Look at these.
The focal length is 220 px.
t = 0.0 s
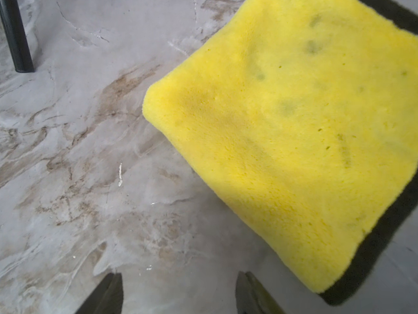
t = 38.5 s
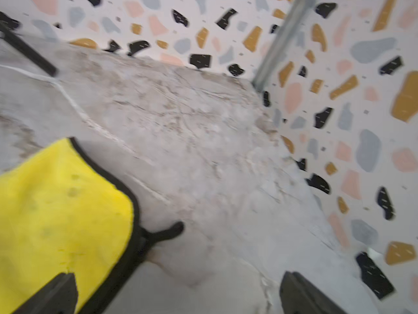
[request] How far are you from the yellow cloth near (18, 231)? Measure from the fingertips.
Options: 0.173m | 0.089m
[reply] 0.173m
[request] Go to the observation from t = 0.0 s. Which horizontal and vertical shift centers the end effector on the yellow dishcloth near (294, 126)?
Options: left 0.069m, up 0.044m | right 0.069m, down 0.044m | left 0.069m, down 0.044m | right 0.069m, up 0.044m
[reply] right 0.069m, up 0.044m
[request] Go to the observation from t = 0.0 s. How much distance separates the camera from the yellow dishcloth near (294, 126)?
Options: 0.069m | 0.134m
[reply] 0.134m
